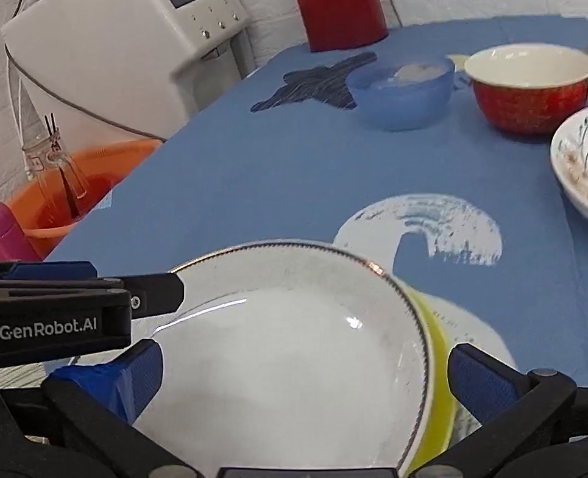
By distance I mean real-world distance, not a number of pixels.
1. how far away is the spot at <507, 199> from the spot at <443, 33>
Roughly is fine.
Roughly 48 cm in a straight line.
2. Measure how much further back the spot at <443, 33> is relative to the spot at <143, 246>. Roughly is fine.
My estimate is 28 cm.
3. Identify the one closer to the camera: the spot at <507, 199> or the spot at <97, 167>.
The spot at <507, 199>, by the look of it.
